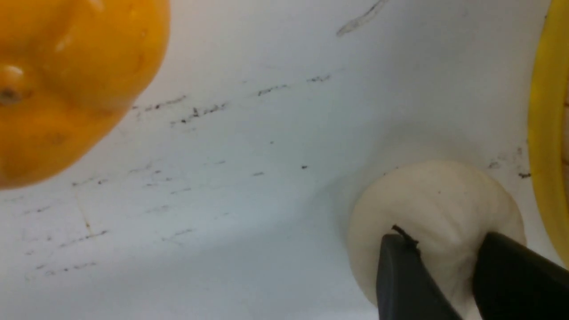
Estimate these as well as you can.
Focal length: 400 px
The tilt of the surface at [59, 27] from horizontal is 36°.
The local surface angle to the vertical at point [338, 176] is 90°.
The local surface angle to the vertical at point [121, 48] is 33°.
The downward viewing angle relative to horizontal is 76°.
